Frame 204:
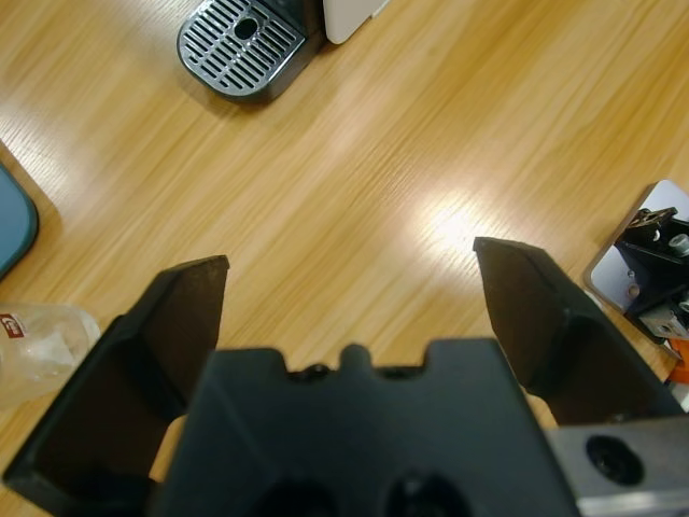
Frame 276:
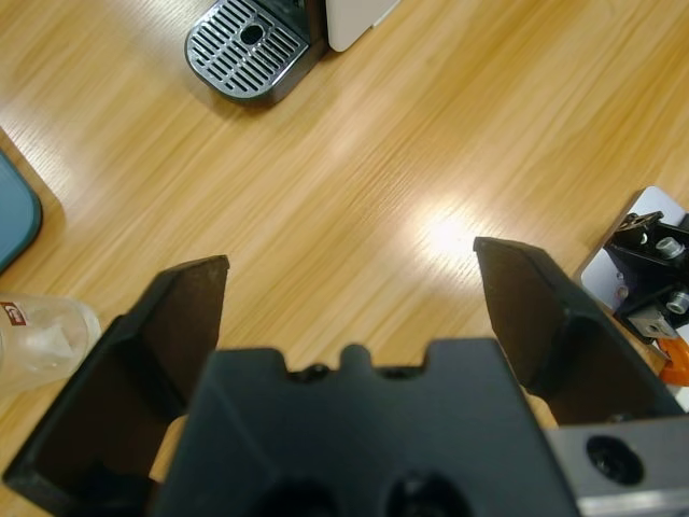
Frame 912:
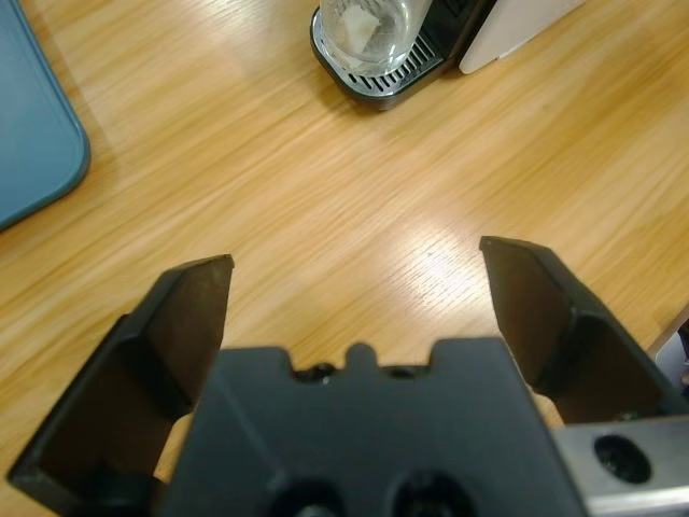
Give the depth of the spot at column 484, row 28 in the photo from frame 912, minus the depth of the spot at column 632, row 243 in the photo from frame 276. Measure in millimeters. -34 mm.
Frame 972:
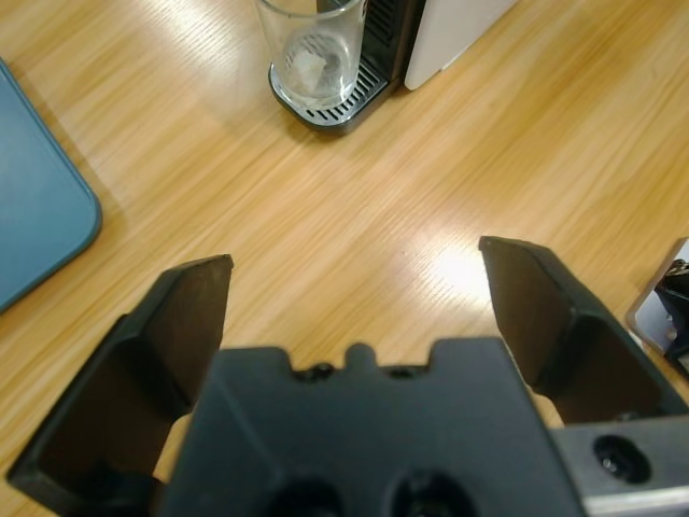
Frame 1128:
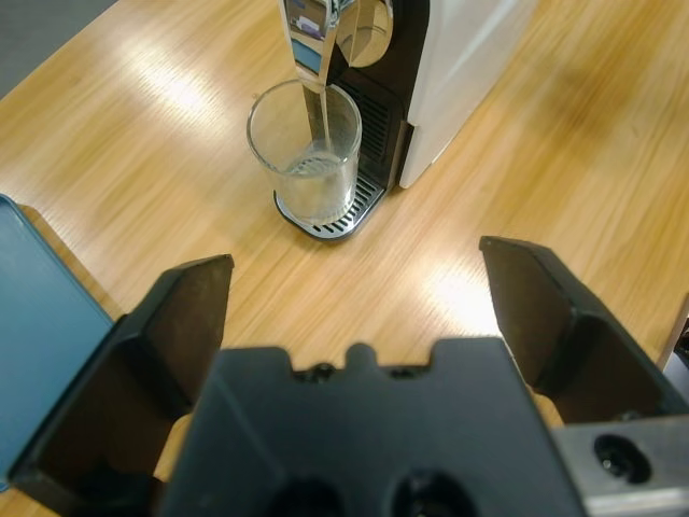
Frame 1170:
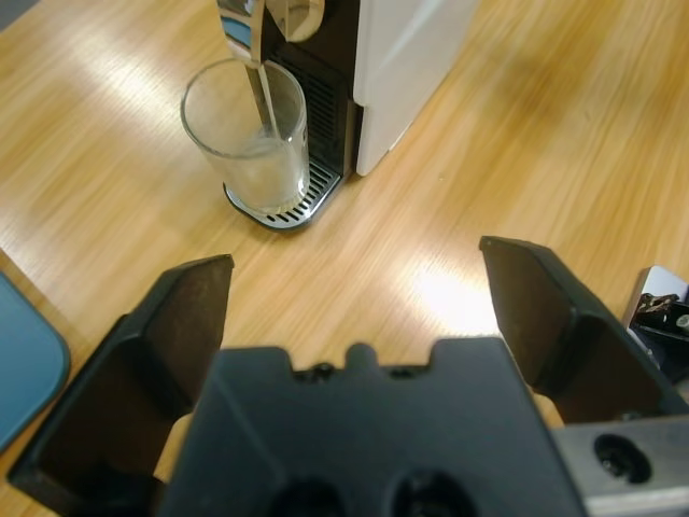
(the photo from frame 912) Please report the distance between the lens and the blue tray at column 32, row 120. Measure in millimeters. 212 mm.
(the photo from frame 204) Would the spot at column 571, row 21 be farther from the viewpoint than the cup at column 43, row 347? Yes.
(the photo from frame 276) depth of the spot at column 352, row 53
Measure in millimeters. 277 mm.
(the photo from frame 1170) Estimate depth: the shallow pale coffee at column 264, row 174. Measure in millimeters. 203 mm.
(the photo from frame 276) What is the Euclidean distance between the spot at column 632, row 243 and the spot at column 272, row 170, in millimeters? 291 mm.
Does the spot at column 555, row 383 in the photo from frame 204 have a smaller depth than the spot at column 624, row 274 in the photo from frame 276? Yes.
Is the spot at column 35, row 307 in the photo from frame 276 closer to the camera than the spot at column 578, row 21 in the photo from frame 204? Yes.
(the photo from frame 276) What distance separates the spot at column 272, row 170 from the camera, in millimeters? 270 mm.
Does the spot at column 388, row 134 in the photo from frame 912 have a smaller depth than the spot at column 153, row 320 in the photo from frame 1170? No.
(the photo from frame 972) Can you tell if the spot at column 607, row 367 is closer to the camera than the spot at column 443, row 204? Yes.
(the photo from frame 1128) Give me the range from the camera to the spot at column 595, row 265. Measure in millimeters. 296 mm.
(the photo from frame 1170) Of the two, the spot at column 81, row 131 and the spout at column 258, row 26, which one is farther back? The spot at column 81, row 131.
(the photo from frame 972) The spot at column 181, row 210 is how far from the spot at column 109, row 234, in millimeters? 60 mm.
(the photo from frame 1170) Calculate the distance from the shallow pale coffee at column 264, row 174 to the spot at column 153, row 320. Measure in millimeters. 149 mm.
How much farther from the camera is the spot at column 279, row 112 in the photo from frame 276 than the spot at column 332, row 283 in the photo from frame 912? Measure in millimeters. 39 mm.
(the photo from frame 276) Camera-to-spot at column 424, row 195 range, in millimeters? 271 mm.
